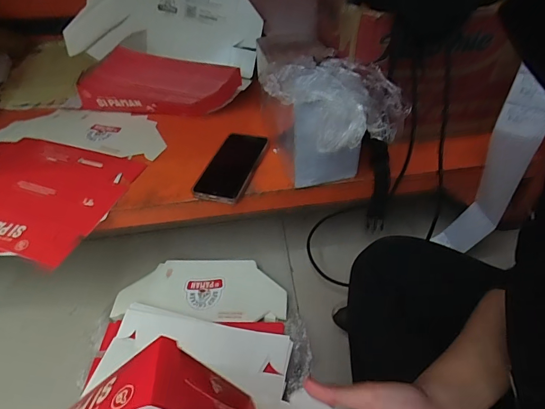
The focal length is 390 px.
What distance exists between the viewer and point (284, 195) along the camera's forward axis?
24.53 inches

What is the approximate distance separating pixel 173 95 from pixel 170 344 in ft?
1.79

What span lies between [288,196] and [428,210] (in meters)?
0.26

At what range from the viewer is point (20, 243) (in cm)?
55.2

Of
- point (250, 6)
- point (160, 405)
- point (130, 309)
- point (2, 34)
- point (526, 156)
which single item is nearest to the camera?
point (160, 405)

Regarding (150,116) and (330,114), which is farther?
(150,116)

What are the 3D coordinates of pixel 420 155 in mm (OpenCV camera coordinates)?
(254, -84, 663)

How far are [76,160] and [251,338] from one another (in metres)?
0.43

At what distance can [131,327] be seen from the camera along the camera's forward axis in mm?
640

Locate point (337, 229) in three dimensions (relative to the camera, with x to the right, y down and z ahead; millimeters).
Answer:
(126, 49, 753)

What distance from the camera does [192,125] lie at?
771 mm

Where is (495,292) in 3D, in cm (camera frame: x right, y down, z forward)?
(24.0, 9.4, 41.5)

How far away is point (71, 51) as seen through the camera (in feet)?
2.65

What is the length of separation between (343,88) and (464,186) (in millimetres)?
298

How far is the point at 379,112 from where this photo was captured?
521 mm

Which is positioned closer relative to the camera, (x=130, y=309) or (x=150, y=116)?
(x=130, y=309)

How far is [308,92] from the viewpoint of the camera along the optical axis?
1.667 feet

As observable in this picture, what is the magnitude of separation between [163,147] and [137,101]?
0.402 ft

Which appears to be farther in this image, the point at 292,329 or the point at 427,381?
the point at 292,329

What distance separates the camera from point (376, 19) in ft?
1.66

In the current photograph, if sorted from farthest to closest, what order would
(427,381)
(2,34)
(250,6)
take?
1. (2,34)
2. (250,6)
3. (427,381)

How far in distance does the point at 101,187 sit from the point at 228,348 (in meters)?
0.33

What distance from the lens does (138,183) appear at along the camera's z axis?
2.117 ft
